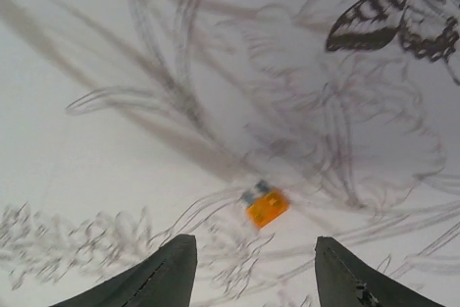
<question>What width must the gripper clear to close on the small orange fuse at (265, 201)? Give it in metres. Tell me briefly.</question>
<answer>Looks like 0.019 meters.</answer>
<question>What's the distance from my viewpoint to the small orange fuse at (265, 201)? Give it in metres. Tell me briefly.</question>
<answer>Approximately 0.190 meters.</answer>
